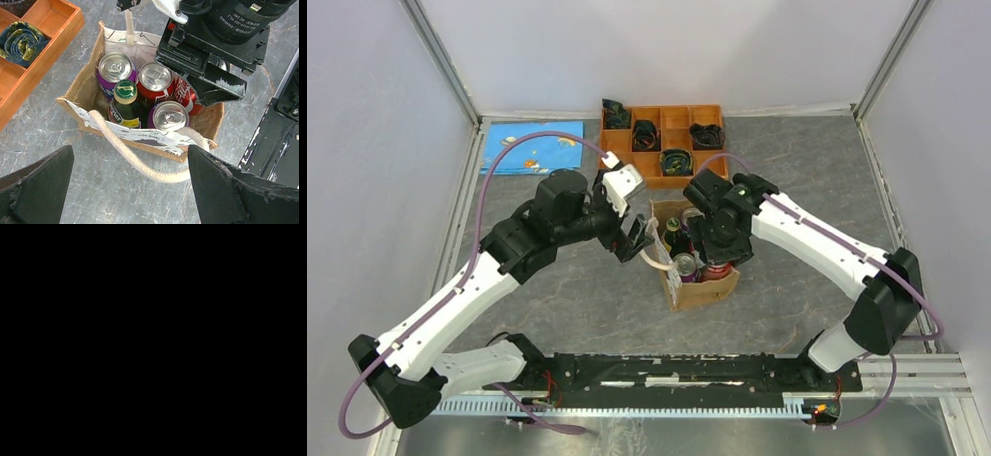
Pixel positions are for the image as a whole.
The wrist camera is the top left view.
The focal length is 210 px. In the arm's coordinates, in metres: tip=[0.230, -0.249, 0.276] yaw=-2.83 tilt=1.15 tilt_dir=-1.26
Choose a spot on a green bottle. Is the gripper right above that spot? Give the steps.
Green bottle: at (125, 92)
Spot straight below the gripper: (131, 168)
Error right in the image ~ -0.005 m
Error up in the image ~ 0.075 m
Image right, in the arm's axes = (cos(yaw), sin(yaw)) = (cos(-2.83), sin(-2.83)) = (-0.952, -0.307)
Image up, in the arm's axes = (-sin(yaw), cos(yaw)) = (0.307, -0.952)
Move = error right * image right + error up * image up = -0.005 * (-0.952, -0.307) + 0.075 * (0.307, -0.952) = (0.028, -0.070) m
New position = tip + move = (0.230, -0.249) + (0.028, -0.070) = (0.258, -0.319) m
Length of the move = sqrt(0.028**2 + (-0.070)**2) = 0.075 m
Lined up (within 0.02 m)? 0.075 >= 0.02, so no
